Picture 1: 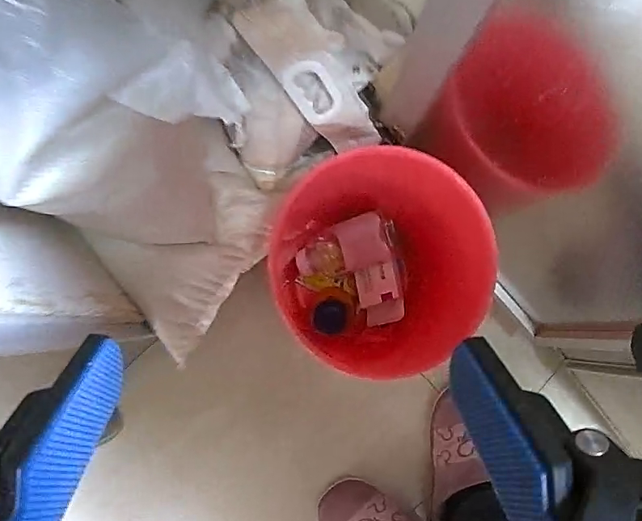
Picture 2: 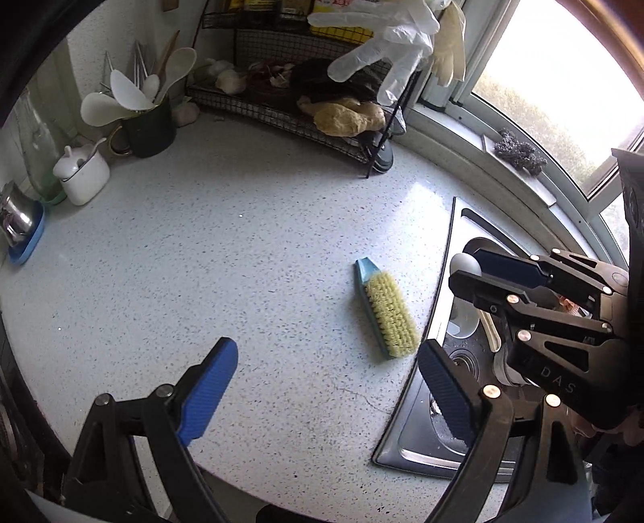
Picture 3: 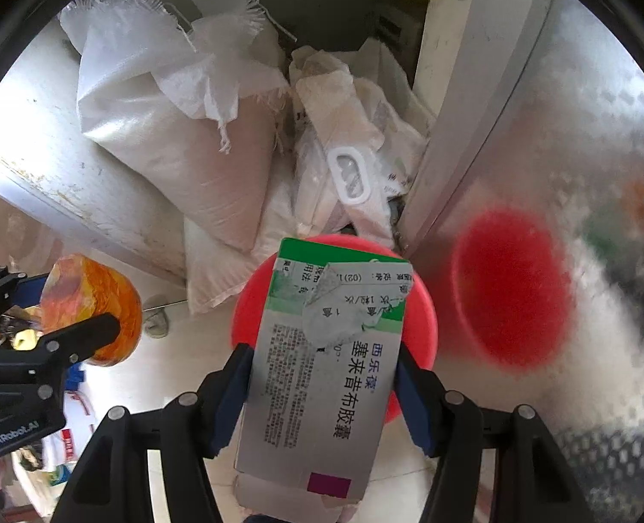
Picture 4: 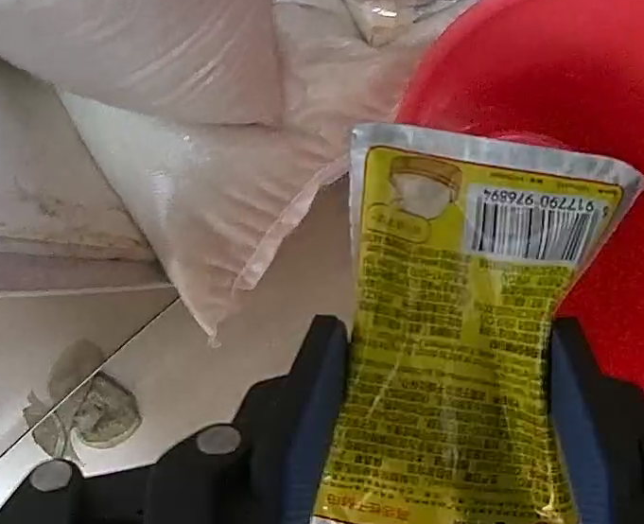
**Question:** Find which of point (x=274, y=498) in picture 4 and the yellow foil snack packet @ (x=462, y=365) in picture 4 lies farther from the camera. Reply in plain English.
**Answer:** The yellow foil snack packet @ (x=462, y=365) in picture 4 lies farther out.

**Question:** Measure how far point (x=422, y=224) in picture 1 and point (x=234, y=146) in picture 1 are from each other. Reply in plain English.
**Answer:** About 24.0cm apart.

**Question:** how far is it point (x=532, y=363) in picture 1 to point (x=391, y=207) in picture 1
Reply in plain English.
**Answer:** I get 32.4cm.

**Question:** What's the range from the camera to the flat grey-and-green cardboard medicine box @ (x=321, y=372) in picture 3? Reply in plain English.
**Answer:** Its depth is about 9.5cm.

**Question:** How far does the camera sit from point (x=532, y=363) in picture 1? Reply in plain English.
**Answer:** Point (x=532, y=363) in picture 1 sits about 67.7cm away.

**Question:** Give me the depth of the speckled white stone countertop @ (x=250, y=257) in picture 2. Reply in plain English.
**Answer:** Somewhere near 25.8cm.

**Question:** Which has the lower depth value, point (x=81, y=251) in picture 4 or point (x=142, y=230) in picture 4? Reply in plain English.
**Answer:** Point (x=81, y=251) in picture 4 is closer.

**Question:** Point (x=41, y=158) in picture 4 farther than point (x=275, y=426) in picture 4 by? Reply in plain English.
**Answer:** Roughly 19.2cm.

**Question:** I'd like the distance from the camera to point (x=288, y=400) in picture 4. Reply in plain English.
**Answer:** It's about 9.2cm away.

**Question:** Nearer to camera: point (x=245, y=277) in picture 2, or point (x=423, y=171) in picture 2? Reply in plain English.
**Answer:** I'd say point (x=245, y=277) in picture 2.

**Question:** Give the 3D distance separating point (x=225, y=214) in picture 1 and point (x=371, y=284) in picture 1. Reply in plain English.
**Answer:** They're about 22.1cm apart.

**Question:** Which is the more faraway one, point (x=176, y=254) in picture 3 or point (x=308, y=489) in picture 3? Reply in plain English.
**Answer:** It would be point (x=176, y=254) in picture 3.

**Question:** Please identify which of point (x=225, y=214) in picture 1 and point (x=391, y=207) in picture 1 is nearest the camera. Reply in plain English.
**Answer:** Looks like point (x=225, y=214) in picture 1.

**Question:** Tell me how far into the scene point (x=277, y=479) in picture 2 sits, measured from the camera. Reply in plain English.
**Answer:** I'd estimate 16.5cm.

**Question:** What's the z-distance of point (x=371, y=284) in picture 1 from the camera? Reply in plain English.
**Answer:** Approximately 64.0cm.

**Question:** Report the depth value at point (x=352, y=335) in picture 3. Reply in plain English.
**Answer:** It's about 10.0cm away.

